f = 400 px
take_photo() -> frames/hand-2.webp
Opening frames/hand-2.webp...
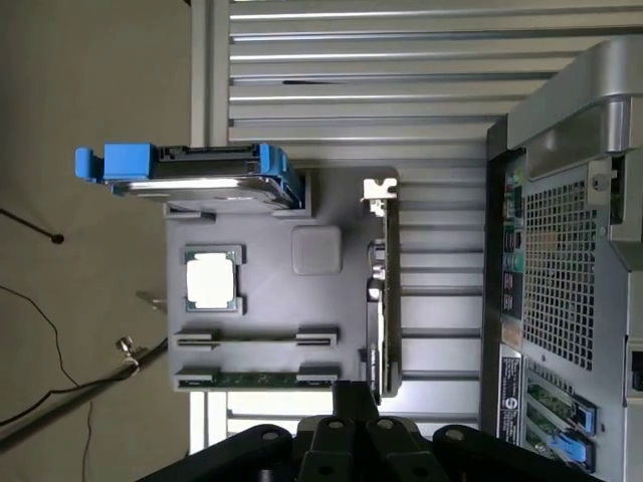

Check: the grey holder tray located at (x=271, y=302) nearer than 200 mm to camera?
no
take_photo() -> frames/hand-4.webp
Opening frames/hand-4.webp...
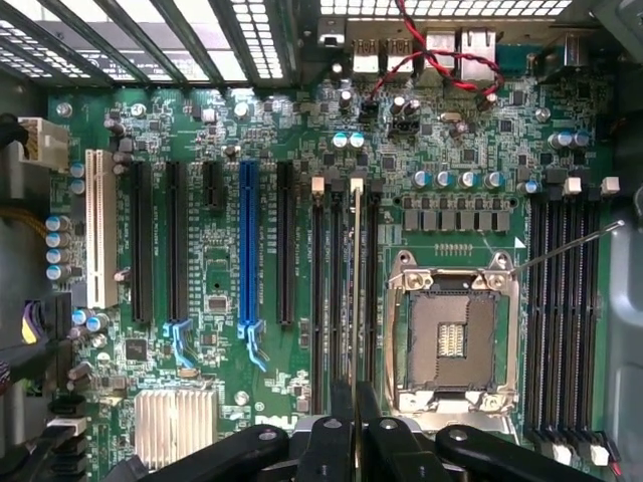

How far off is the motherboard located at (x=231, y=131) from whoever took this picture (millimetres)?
224
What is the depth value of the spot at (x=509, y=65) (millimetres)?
215
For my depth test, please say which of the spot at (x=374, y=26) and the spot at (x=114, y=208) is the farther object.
spot at (x=114, y=208)
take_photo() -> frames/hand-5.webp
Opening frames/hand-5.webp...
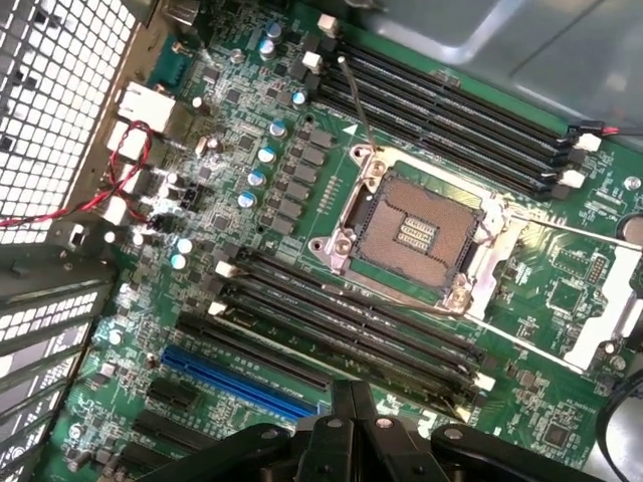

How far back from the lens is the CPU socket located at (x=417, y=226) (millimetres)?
218
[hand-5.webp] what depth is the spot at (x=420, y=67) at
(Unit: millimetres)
215
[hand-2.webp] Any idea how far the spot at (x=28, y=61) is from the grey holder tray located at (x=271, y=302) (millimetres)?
1462
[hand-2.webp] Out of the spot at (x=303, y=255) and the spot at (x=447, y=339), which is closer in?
spot at (x=303, y=255)
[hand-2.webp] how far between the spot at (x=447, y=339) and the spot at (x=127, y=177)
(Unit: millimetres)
298
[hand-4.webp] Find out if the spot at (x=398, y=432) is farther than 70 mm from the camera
yes
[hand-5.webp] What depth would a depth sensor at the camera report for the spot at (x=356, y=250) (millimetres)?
215
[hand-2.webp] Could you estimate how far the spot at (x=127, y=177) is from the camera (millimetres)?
220
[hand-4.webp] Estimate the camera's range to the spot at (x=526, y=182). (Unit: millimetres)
217
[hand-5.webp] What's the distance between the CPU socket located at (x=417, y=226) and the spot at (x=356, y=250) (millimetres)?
37
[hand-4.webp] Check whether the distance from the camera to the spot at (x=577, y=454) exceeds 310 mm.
no
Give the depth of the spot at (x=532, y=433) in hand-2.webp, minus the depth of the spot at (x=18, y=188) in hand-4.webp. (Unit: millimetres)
111
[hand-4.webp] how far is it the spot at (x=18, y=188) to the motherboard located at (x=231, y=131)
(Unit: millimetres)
118
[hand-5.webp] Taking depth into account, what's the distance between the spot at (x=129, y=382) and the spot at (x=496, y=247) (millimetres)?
217
